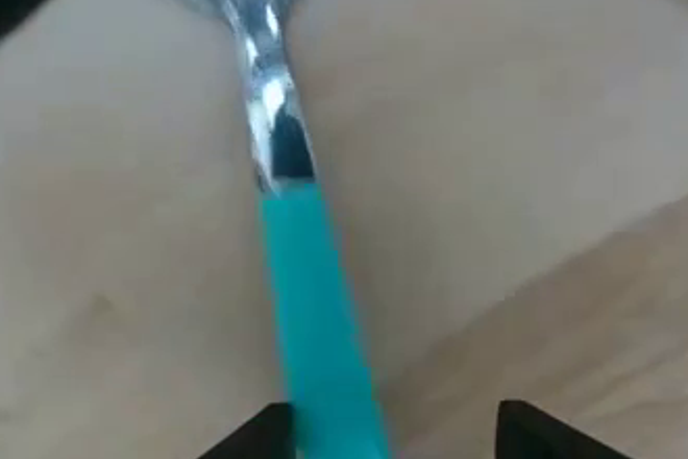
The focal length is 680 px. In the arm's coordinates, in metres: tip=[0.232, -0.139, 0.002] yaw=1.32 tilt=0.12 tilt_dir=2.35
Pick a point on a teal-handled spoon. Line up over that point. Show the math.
Teal-handled spoon: pixel (322, 351)
Spot straight below the gripper: (390, 394)
Offset right in the picture ~ -0.013 m
Offset up in the picture ~ 0.012 m
Picture right, in the arm's axes = (cos(yaw), sin(yaw)) = (cos(1.32), sin(1.32)) = (0.248, 0.969)
Picture up, in the arm's axes = (-sin(yaw), cos(yaw)) = (-0.969, 0.248)
Move = offset right * picture right + offset up * picture up = -0.013 * (0.248, 0.969) + 0.012 * (-0.969, 0.248) = (-0.015, -0.010) m
Goal = tip + move = (0.232, -0.139) + (-0.015, -0.010) = (0.217, -0.149) m
Length of the move = sqrt((-0.015)**2 + (-0.010)**2) = 0.018 m
Already lined up (within 0.02 m)? 0.018 < 0.02, so yes
